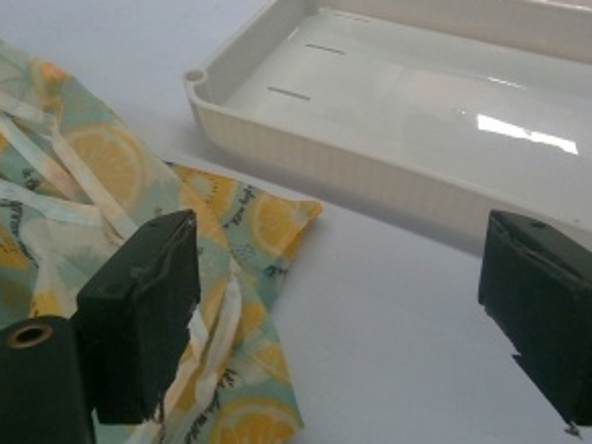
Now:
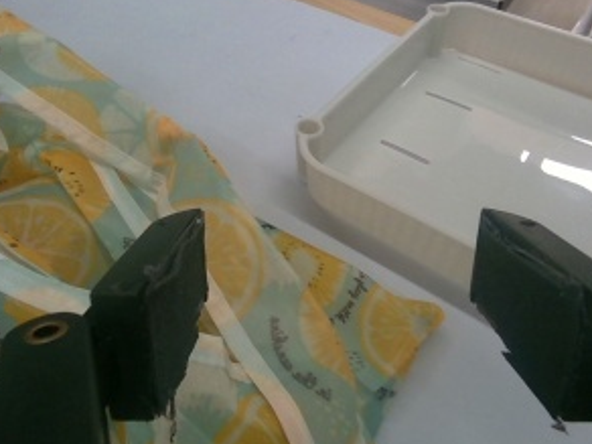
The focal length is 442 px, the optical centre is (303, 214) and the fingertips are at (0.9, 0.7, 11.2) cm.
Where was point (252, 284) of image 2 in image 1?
[137, 186]
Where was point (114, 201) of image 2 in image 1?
[11, 142]
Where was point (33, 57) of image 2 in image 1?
out of view
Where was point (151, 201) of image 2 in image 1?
[47, 141]
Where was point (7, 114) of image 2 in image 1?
out of view
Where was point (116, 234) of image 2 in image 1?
[16, 167]
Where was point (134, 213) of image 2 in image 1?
[32, 150]
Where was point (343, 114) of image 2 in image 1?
[228, 64]
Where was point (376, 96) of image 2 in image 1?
[259, 50]
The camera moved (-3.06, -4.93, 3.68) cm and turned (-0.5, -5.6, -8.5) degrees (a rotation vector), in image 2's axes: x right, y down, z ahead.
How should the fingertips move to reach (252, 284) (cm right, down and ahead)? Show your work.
In image 1: (137, 186)
Lens distortion: small
Corrected for the turn = (137, 186) rotated by (0.5, 5.6, 8.5) degrees = (190, 163)
Shift in y = 163 − 284 = -121 px
Pixels from centre = 163 − 214 = -51 px
Depth = (focal length × move down − pixels from centre × move ahead) ÷ shift = (442 × (-4.93) − (-51) × 3.68) ÷ (-121) = (-2179.06 − (-187.68)) ÷ (-121) = -1991.38 ÷ (-121) = 16.5 cm
Right of the camera = (x − centre x) × depth ÷ focal length = (252 − 303) × 16.5 ÷ 442 = -1.9 cm
Down from the camera = (y − centre y) × depth ÷ focal length = (284 − 214) × 16.5 ÷ 442 = 2.6 cm
From the fingertips = (right, down, depth) − fingertips = (-1.9, 2.6, 16.5) − (0.9, 0.7, 11.2) = (-2.8, 1.9, 5.3) cm
Is that point where the fingertips would close? no
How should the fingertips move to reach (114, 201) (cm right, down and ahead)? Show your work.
In image 1: (11, 142)
Lens distortion: small
Corrected for the turn = (11, 142) rotated by (0.5, 5.6, 8.5) degrees = (82, 105)
Shift in y = 105 − 201 = -96 px
Pixels from centre = 105 − 214 = -109 px
Depth = (focal length × move down − pixels from centre × move ahead) ÷ shift = (442 × (-4.93) − (-109) × 3.68) ÷ (-96) = (-2179.06 − (-401.12)) ÷ (-96) = -1777.94 ÷ (-96) = 18.5 cm
Right of the camera = (x − centre x) × depth ÷ focal length = (114 − 303) × 18.5 ÷ 442 = -7.9 cm
Down from the camera = (y − centre y) × depth ÷ focal length = (201 − 214) × 18.5 ÷ 442 = -0.5 cm
From the fingertips = (right, down, depth) − fingertips = (-7.9, -0.5, 18.5) − (0.9, 0.7, 11.2) = (-8.8, -1.2, 7.3) cm
Is that point where the fingertips would close? no
